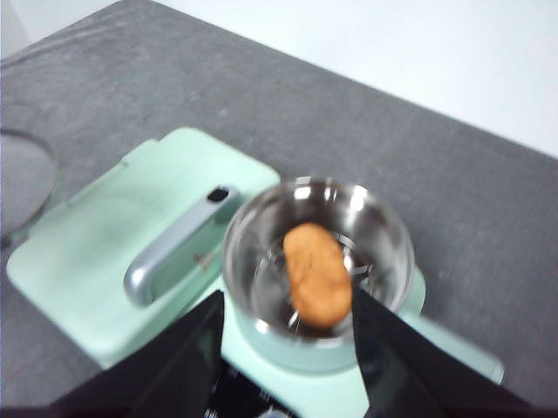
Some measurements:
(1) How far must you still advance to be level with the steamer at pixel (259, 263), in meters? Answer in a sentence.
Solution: Ignoring sideways offset, the steamer at pixel (259, 263) is ahead of the fingertips along the approach axis by 0.216 m.
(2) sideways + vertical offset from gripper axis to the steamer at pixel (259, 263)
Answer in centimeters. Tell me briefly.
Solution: Go 2.5 cm left and 10.8 cm down.
